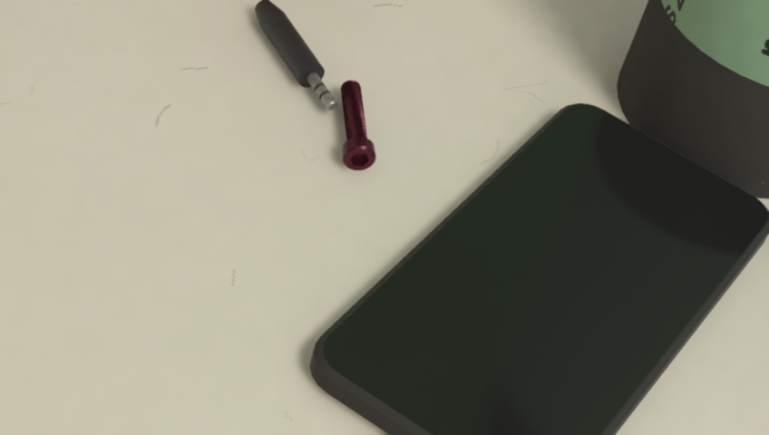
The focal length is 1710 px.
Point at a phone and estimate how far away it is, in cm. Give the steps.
Pixel: (546, 290)
Edges: (444, 219), (654, 383)
Span in the image = sqrt((654 - 444)**2 + (383 - 219)**2) = 266 px
Actual span ~ 7.2 cm
Distance from the camera = focal length * actual span / span in the image = 1710 * 7.2 / 266 = 46.3 cm
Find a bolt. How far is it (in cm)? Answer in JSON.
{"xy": [355, 130], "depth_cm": 48.2}
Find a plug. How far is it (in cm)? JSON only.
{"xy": [293, 50], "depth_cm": 50.1}
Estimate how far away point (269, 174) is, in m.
0.47
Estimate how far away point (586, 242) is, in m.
0.47
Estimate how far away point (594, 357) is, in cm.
43.6
